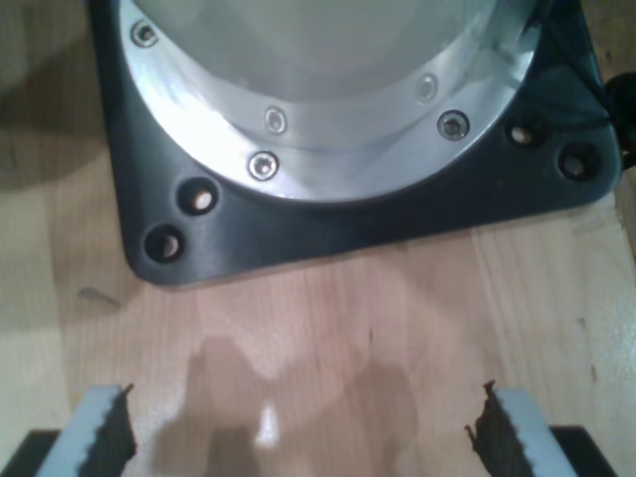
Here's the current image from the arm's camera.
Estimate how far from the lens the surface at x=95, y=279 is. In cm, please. 18.5
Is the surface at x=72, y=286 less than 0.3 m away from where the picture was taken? Yes
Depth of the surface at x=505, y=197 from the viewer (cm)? 17.2
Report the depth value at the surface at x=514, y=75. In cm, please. 16.6
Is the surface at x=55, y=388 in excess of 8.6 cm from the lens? Yes
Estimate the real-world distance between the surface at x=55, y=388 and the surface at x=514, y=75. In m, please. 0.159
